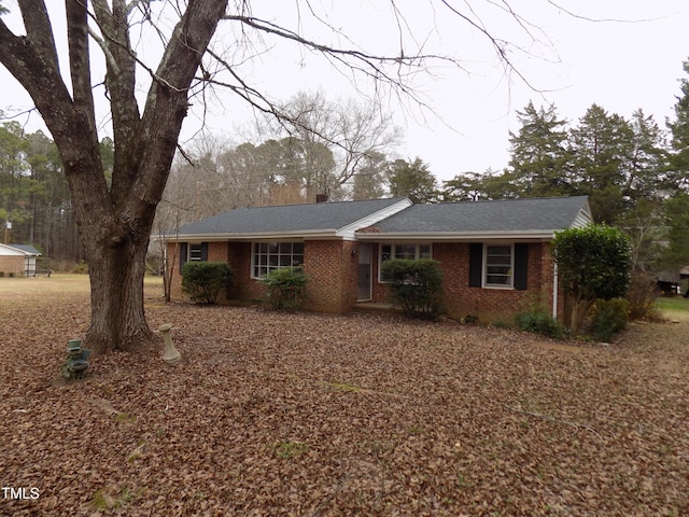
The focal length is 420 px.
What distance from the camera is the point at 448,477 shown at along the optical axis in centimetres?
300

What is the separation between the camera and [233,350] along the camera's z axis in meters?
6.40

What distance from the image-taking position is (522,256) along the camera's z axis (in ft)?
33.6

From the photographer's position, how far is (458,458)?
128 inches

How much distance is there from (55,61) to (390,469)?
234 inches

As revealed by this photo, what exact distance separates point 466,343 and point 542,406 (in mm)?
3292

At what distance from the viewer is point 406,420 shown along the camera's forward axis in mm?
3943

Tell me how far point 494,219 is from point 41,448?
410 inches

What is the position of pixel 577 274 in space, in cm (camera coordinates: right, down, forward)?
(476, 32, 863)

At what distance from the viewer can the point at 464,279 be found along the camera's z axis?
11047 mm

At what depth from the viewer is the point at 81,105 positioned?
215 inches

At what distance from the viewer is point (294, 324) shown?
9.32 meters

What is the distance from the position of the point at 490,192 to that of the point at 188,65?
26981 mm

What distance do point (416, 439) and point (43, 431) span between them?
3.15m

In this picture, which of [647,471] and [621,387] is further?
[621,387]

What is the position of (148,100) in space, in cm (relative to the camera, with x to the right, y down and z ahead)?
(-272, -218, 584)

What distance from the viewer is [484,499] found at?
109 inches

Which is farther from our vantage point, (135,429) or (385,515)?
(135,429)

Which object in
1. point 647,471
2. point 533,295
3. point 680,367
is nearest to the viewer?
point 647,471

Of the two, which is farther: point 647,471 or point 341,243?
point 341,243

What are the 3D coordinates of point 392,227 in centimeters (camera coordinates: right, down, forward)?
(138, -89, 1220)

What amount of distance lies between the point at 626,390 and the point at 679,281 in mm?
25743

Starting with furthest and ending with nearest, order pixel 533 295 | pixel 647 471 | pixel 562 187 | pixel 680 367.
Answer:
pixel 562 187 → pixel 533 295 → pixel 680 367 → pixel 647 471
